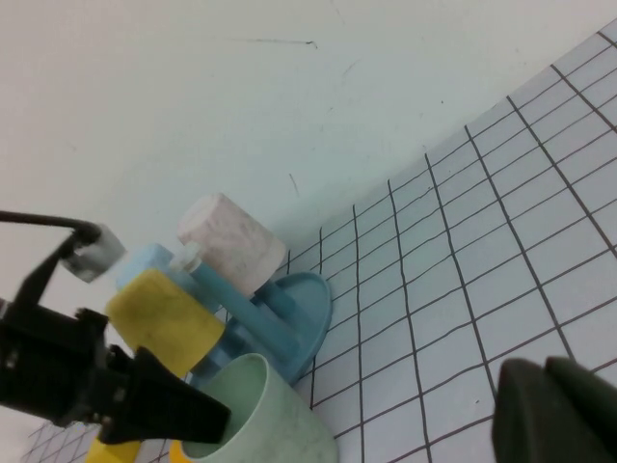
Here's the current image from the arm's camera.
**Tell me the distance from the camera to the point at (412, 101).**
Approximately 22.9 inches.

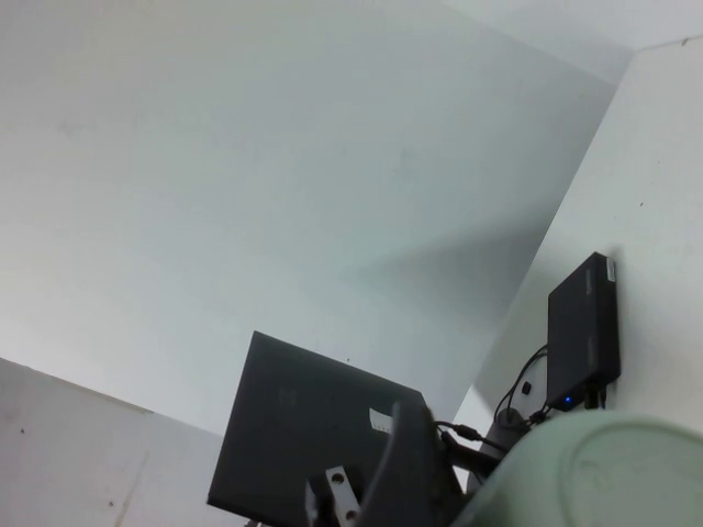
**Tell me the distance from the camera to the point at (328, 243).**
Approximately 50.6 inches.

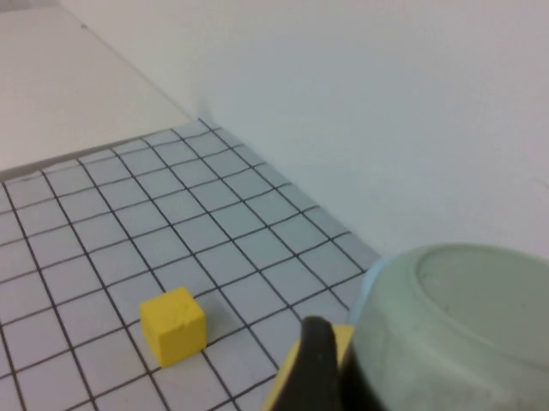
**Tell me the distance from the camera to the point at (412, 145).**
Approximately 15.0 inches.

